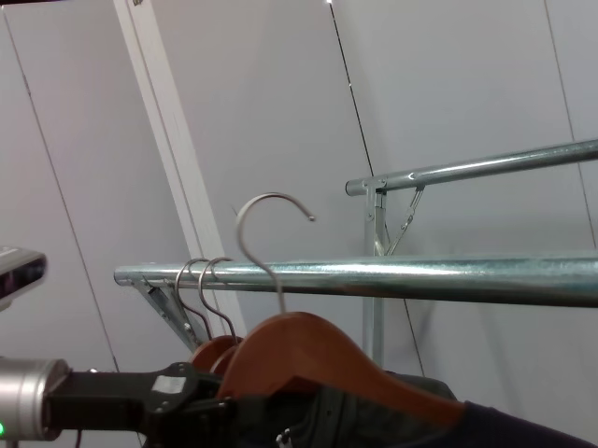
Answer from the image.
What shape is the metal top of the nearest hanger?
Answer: It is a curved hook, like a question mark.
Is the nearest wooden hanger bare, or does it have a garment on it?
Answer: It has a dark garment on it.
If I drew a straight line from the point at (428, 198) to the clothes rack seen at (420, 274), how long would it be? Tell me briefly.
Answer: About 76.6 centimetres.
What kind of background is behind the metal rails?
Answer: A plain, pale paneled wall
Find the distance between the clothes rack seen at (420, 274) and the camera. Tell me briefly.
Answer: About 33.4 centimetres from the camera.
